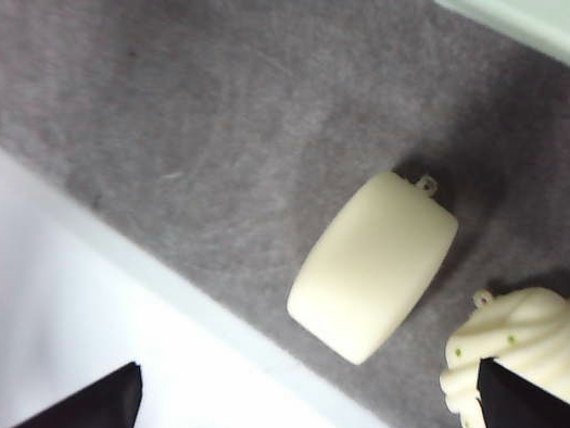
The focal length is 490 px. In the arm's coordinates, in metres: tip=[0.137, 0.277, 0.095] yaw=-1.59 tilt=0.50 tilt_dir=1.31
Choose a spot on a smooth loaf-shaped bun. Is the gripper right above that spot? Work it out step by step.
Smooth loaf-shaped bun: pixel (377, 257)
Going straight down, the gripper lands at: (363, 330)
Error right in the picture ≈ 0.003 m
Error up in the picture ≈ 0.023 m
Picture right, in the arm's axes = (cos(yaw), sin(yaw)) = (cos(-1.59), sin(-1.59)) = (-0.019, -1.000)
Picture up, in the arm's axes = (-sin(yaw), cos(yaw)) = (1.000, -0.019)
Move = error right × picture right + error up × picture up = 0.003 × (-0.019, -1.000) + 0.023 × (1.000, -0.019) = (0.023, -0.003) m
New position = tip + move = (0.137, 0.277) + (0.023, -0.003) = (0.160, 0.274) m
Length of the move = √(0.023² + (-0.003)²) = 0.023 m
Lined up (within 0.02 m)? 0.023 ≥ 0.02, so no
